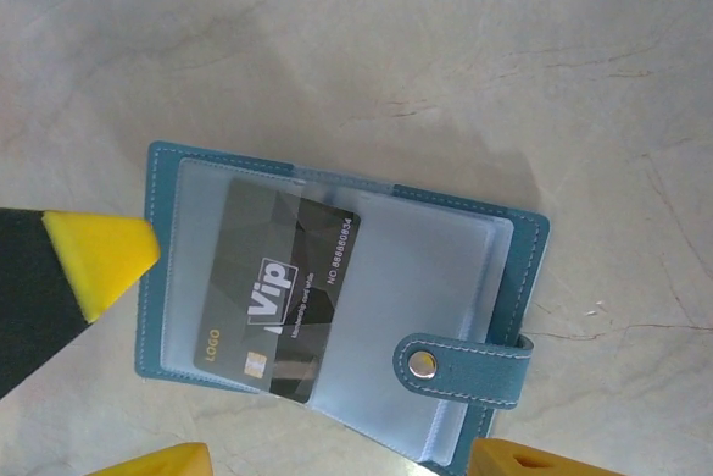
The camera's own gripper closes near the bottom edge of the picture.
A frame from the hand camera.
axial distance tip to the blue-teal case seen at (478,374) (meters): 0.06
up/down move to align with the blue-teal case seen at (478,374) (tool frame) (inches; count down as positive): 1
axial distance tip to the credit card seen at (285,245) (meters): 0.12
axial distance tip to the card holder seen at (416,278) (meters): 0.10
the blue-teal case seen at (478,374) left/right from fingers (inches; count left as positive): -2
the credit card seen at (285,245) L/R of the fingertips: left
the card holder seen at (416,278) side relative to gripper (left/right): right
